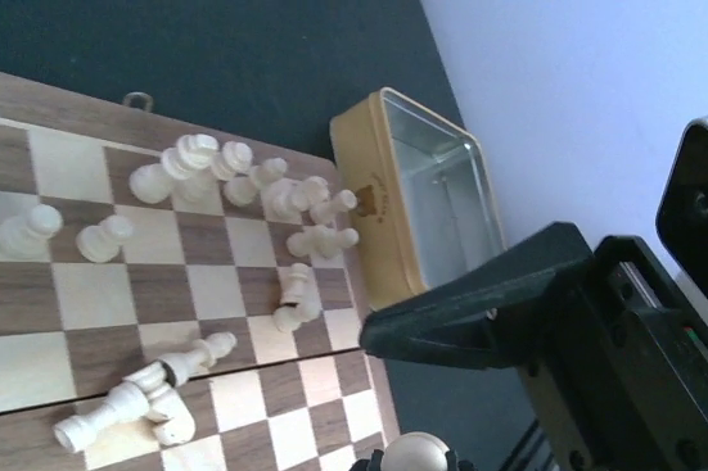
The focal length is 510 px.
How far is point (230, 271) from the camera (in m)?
0.281
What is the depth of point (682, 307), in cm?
16.1
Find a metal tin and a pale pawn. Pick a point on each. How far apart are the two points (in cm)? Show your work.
Metal tin: pixel (425, 217), depth ≈ 53.5 cm
Pale pawn: pixel (323, 212), depth ≈ 34.3 cm
Gap across the image ≈ 8.2 cm
Depth gap = 53.5 − 34.3 = 19.2 cm
Straight-line distance = √(gap across the image² + depth gap²) = √(8.2² + 19.2²) = 20.9 cm
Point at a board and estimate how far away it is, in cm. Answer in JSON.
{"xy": [199, 270], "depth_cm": 26.6}
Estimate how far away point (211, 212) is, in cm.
28.1
